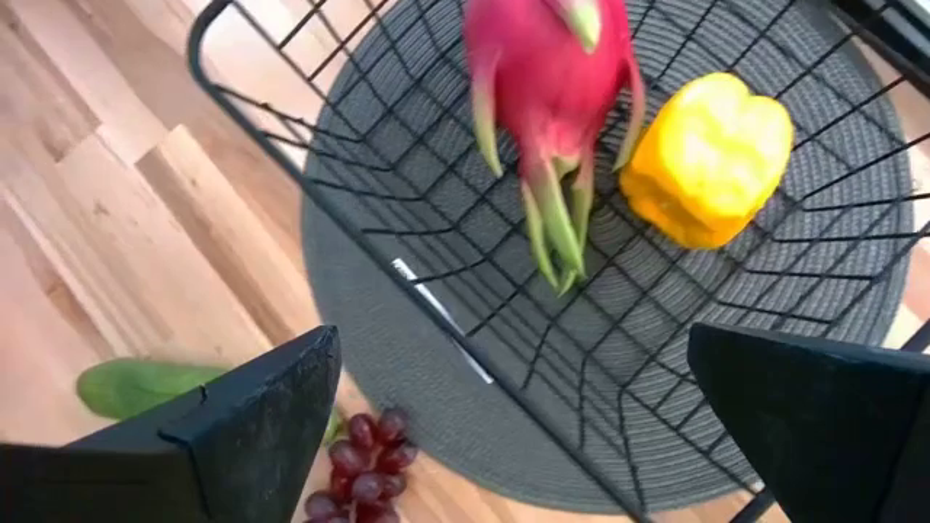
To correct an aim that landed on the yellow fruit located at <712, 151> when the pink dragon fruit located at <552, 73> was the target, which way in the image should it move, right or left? left
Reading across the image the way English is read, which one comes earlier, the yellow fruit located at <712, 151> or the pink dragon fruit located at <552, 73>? the pink dragon fruit
